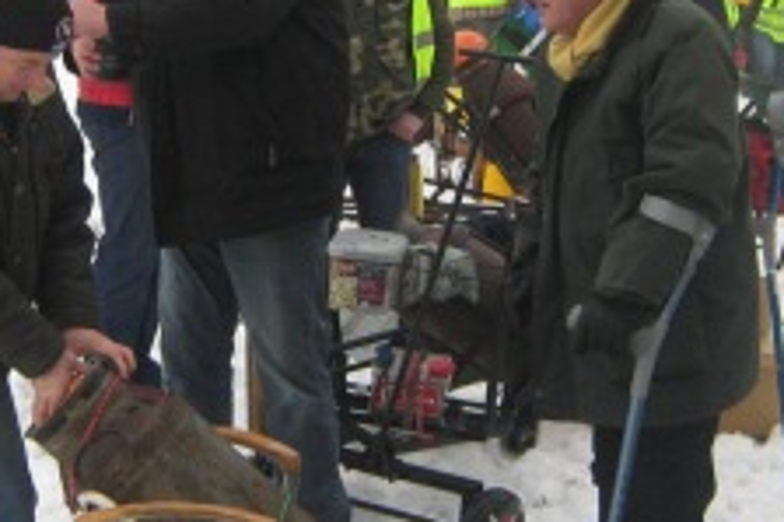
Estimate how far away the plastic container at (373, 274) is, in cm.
531.6
